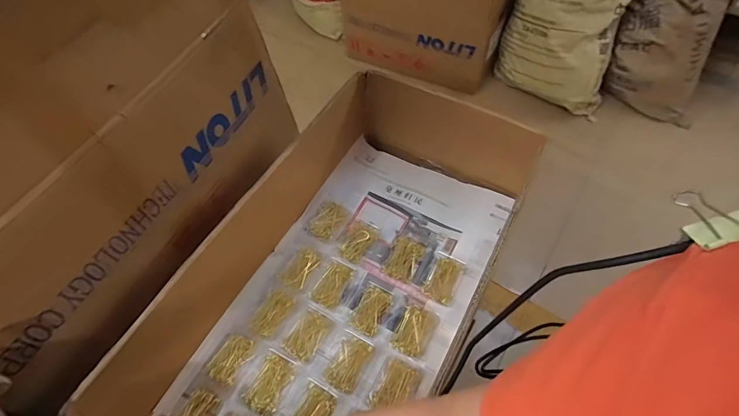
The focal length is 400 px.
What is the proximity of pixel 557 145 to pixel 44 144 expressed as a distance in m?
1.620

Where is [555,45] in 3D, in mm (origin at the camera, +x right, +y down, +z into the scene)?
(681, -593, 1476)

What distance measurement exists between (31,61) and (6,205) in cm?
14.6

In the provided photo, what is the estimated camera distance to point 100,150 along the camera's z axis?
461 mm

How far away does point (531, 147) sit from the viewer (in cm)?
61.6

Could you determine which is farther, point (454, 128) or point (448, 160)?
point (448, 160)

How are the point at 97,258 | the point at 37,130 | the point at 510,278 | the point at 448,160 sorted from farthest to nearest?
the point at 510,278
the point at 448,160
the point at 97,258
the point at 37,130

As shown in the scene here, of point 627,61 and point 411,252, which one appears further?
point 627,61

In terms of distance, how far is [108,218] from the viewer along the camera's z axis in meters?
0.500

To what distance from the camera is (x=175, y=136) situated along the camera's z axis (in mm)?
557

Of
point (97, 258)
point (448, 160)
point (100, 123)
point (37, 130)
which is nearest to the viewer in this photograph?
point (37, 130)

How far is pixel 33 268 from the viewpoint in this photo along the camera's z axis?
44.4 cm

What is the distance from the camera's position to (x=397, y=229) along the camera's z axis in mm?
699

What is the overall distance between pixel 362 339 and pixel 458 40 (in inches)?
54.54

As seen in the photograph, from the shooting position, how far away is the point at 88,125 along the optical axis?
441 millimetres

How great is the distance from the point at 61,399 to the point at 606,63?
5.982 feet

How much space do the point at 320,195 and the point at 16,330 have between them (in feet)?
1.465

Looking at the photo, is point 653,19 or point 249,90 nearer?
point 249,90

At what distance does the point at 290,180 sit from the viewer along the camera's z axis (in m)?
0.619

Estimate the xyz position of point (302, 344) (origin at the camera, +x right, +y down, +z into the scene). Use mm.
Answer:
(-100, 204, 602)

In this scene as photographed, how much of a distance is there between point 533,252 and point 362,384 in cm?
82.1

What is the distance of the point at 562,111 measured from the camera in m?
1.649

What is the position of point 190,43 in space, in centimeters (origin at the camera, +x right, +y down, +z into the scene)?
(-23.8, -22.0, 53.7)
